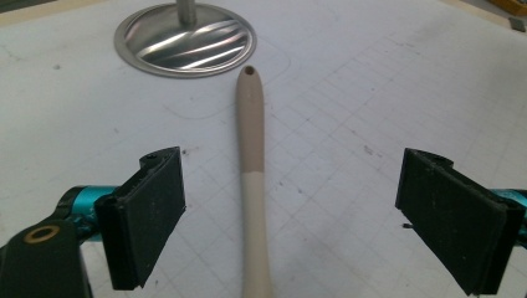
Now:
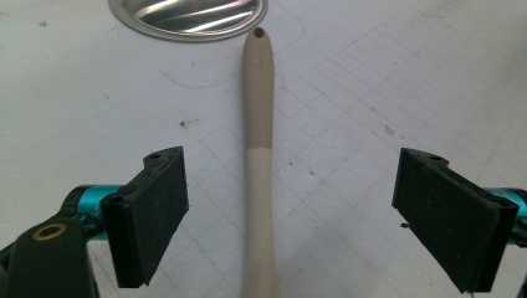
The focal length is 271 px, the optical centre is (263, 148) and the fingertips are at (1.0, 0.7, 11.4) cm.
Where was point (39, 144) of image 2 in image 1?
[58, 176]
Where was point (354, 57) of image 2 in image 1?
[335, 85]
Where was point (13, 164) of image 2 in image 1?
[35, 194]
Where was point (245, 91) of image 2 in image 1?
[239, 120]
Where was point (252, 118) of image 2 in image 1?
[246, 145]
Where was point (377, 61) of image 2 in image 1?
[355, 88]
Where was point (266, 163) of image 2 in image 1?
[259, 184]
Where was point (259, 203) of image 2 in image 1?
[254, 220]
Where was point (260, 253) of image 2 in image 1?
[255, 263]
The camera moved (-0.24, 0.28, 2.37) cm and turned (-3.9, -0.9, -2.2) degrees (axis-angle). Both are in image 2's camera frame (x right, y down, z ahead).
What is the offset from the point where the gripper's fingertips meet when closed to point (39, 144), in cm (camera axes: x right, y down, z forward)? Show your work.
Match in image 1: (58, 176)
Lens distortion: small
Without the rotation = (58, 176) rotated by (3.9, 0.9, 2.2) degrees = (65, 150)
Parallax in x = 65 - 39 = 26 px
Pixels from centre = 65 - 263 = -198 px
Depth = (focal length × move right - pixels from centre × move ahead) / parallax = (271 × (-0.24) - (-198) × 2.37) / 26 = (-65.04 - (-469.26)) / 26 = 404.22 / 26 = 15.5 cm
Right of the camera ≈ -13.0 cm
Down from the camera ≈ -0.2 cm
From the fingertips = (right, down, depth) - fingertips = (-13.0, -0.2, 15.5) - (1.0, 0.7, 11.4) = (-14.0, -0.9, 4.1) cm
Would closing now pinch that exact spot? no
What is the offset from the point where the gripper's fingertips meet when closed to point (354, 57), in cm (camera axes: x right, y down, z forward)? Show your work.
Match in image 1: (335, 85)
Lens distortion: small
Without the rotation = (335, 85) rotated by (3.9, 0.9, 2.2) degrees = (344, 68)
Parallax in y = 68 - 57 = 11 px
Pixels from centre = 68 - 148 = -80 px
Depth = (focal length × move down - pixels from centre × move ahead) / parallax = (271 × 0.28 - (-80) × 2.37) / 11 = (75.88 - (-189.6)) / 11 = 265.48 / 11 = 24.1 cm
Right of the camera = (x - centre x) × depth / focal length = (354 - 263) × 24.1 / 271 = 8.1 cm
Down from the camera = (y - centre y) × depth / focal length = (57 - 148) × 24.1 / 271 = -8.1 cm
From the fingertips = (right, down, depth) - fingertips = (8.1, -8.1, 24.1) - (1.0, 0.7, 11.4) = (7.1, -8.8, 12.7) cm
Would closing now pinch that exact spot? no
